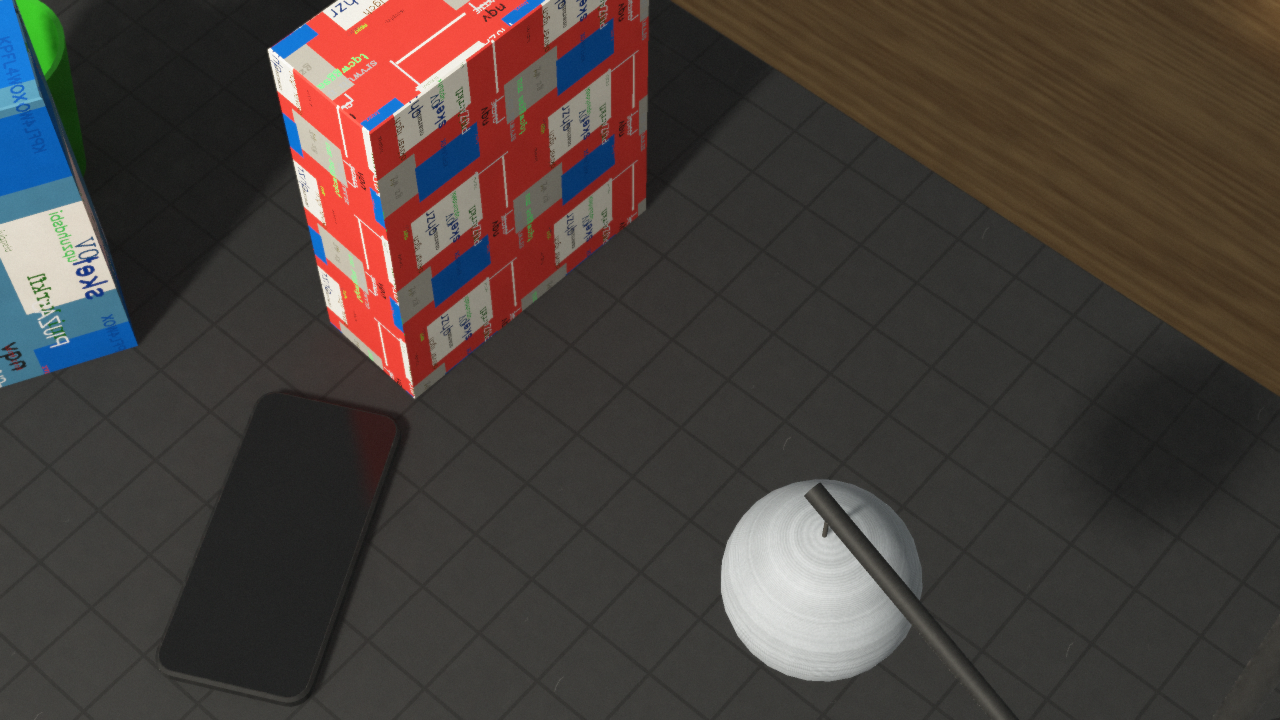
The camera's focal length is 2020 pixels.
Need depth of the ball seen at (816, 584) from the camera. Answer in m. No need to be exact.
0.64
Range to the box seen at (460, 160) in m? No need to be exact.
0.88
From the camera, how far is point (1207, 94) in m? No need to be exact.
2.19
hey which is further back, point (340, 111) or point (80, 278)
point (80, 278)
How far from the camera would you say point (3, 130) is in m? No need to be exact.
0.85
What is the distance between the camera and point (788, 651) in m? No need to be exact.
0.65
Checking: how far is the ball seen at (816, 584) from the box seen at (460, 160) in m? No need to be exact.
0.32
